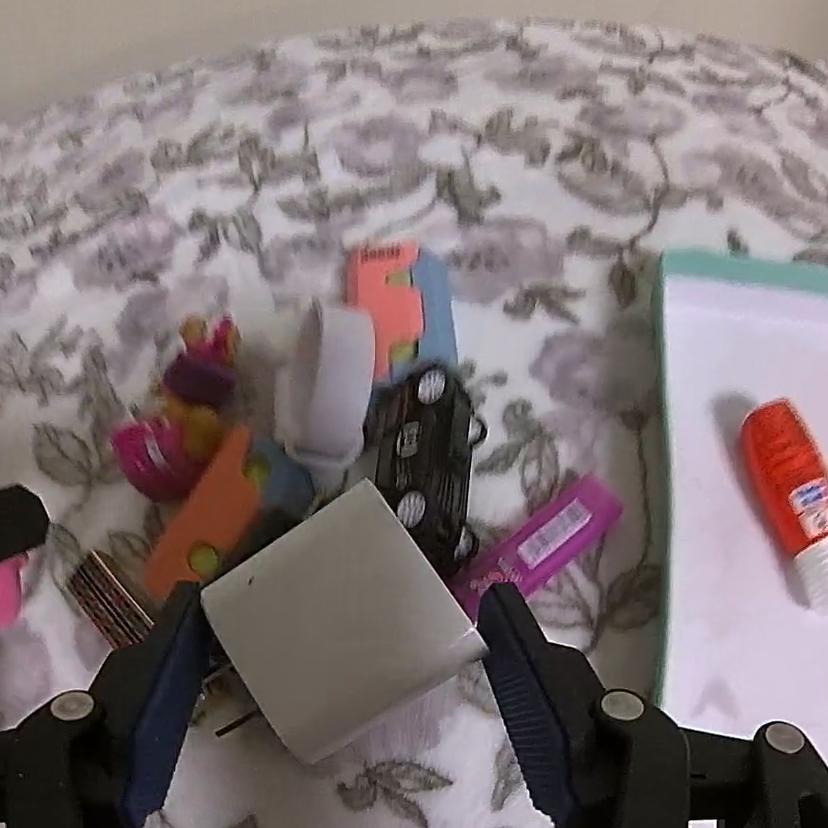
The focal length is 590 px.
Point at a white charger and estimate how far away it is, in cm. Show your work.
Pixel: (344, 628)
Edge pixels: (279, 539), (395, 709)
Apparent span = √((395 - 279)² + (709 - 539)²) = 206 px
Real span ≈ 3.8 cm
Depth = focal length × real span / apparent span = 590 × 3.8 / 206 = 10.9 cm
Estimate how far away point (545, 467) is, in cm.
19.9
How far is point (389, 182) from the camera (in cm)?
28.9
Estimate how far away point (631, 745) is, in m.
0.064
